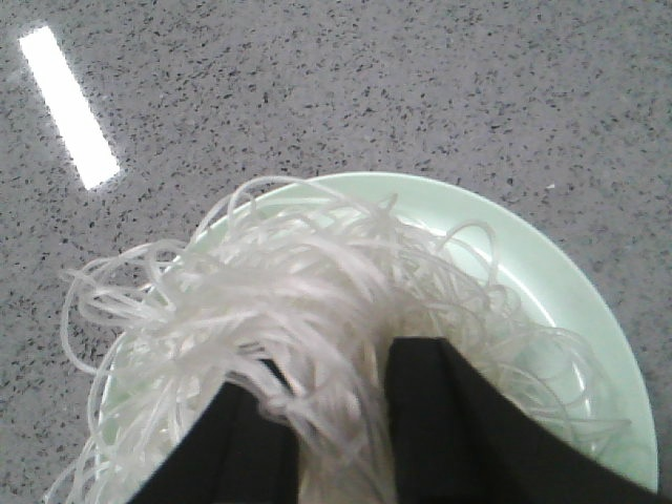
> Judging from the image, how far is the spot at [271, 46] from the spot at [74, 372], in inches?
7in.
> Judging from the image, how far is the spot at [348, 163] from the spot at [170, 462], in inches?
7in.
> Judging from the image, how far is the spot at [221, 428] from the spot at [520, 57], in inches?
9in.
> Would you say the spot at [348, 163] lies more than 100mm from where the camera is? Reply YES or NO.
YES.
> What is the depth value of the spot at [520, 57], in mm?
245mm.
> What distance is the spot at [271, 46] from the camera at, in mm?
262mm.
